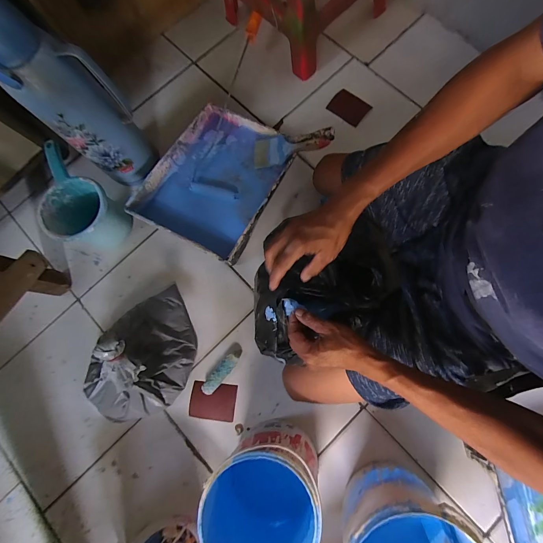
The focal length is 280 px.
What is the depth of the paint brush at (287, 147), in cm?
67.9
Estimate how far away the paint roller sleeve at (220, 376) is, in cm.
62.6
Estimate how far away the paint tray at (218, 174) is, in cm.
68.5
